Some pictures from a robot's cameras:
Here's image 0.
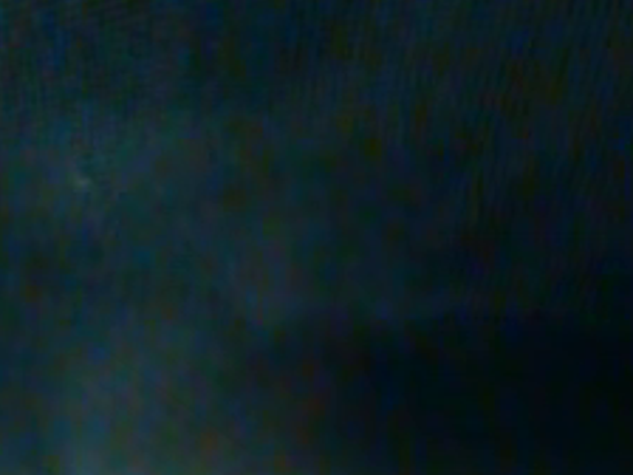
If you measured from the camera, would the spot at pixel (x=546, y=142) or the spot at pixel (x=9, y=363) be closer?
the spot at pixel (x=546, y=142)
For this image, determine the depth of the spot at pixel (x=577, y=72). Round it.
8 cm
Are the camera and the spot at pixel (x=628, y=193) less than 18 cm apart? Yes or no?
yes
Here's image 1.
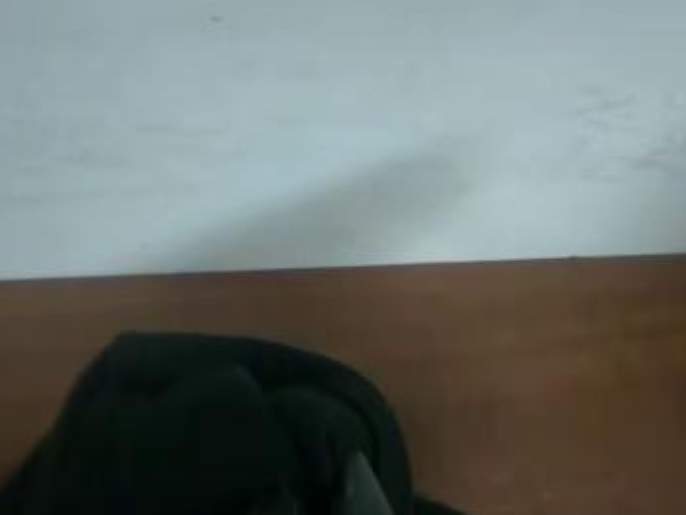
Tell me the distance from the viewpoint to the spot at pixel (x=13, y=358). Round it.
44 cm
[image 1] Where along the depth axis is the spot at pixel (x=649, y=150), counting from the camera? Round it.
60 cm
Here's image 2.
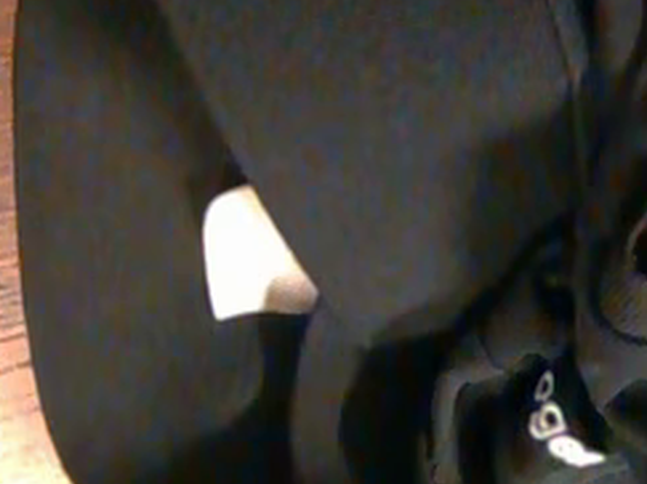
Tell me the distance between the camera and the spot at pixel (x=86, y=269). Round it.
17 cm
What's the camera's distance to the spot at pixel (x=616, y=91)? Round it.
14 cm
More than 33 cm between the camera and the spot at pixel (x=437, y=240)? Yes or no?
no
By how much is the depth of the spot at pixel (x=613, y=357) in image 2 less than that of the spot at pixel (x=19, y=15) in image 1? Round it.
18 cm
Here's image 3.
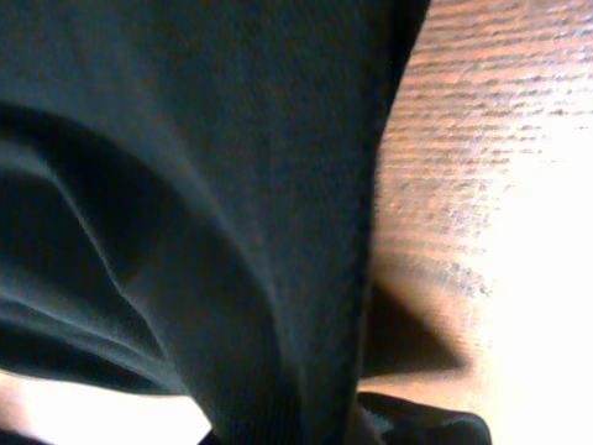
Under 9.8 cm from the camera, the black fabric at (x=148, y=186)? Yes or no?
no
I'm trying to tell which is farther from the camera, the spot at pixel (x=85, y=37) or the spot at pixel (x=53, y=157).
the spot at pixel (x=53, y=157)
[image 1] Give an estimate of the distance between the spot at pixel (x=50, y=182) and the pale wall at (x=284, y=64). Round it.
18 cm
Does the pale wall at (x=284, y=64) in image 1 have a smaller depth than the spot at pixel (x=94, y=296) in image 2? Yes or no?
no
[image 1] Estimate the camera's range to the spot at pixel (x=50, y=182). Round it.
43 cm
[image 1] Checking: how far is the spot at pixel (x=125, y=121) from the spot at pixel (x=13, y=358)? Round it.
18 cm
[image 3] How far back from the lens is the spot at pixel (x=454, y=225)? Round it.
11 cm
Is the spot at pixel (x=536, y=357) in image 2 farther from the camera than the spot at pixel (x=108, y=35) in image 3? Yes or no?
yes
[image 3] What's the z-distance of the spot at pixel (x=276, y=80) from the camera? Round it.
10 cm
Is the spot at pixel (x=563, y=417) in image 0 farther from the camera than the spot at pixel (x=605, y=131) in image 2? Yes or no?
no
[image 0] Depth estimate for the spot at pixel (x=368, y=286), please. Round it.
10 cm
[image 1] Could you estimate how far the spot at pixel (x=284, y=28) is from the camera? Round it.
39 cm
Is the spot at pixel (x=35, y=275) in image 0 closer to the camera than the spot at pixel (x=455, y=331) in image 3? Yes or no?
yes
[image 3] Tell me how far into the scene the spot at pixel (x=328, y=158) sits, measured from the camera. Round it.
11 cm
